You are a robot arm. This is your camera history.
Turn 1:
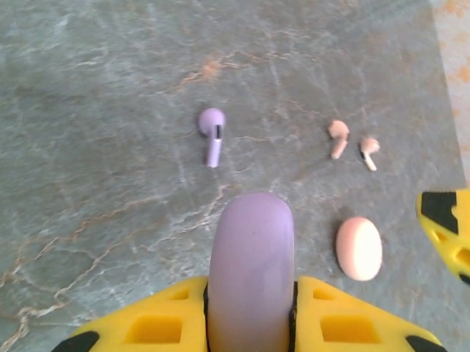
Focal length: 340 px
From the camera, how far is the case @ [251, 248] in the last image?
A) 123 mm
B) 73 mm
B)
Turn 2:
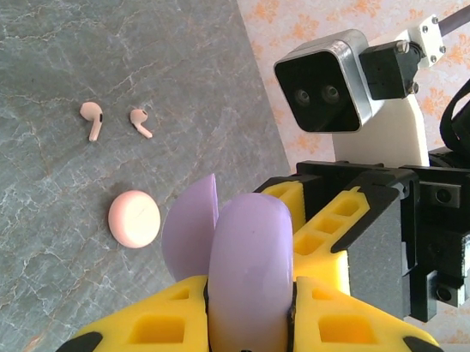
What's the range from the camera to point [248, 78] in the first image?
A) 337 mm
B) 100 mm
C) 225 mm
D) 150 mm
C)
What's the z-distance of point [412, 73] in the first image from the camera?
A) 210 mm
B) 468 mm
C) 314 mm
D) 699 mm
B)
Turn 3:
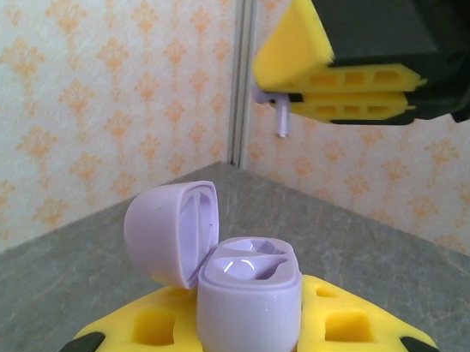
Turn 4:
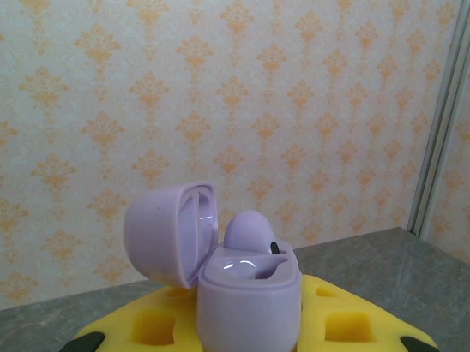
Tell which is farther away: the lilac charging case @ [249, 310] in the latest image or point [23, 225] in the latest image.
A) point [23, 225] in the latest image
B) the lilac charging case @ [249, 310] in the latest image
A)
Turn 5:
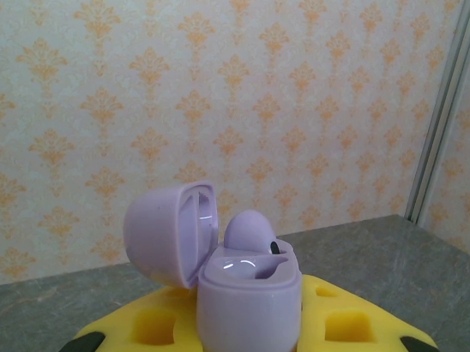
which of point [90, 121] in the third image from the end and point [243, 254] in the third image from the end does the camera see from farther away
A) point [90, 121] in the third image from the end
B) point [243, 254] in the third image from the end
A)
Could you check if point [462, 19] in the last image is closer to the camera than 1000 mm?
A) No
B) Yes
B)
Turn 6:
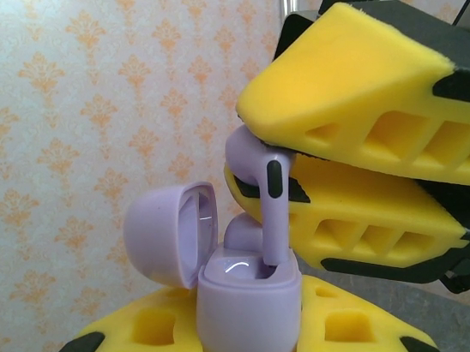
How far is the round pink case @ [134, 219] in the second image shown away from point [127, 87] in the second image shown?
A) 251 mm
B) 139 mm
B)
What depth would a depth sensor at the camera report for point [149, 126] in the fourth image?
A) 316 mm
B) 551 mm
B)
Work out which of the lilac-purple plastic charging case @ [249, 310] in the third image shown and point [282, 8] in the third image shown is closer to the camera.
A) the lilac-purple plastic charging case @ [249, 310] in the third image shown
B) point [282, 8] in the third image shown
A)
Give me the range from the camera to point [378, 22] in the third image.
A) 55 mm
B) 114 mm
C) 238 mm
B)
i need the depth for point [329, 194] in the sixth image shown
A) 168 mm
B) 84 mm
B)
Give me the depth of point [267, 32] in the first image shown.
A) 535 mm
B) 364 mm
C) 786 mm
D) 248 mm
D)
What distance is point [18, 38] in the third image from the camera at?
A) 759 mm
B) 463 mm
B)
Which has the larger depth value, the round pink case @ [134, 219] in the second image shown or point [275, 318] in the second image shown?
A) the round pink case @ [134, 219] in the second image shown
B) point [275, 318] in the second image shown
A)
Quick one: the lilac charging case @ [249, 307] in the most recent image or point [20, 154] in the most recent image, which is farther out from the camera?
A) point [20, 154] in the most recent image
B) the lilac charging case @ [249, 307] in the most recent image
A)
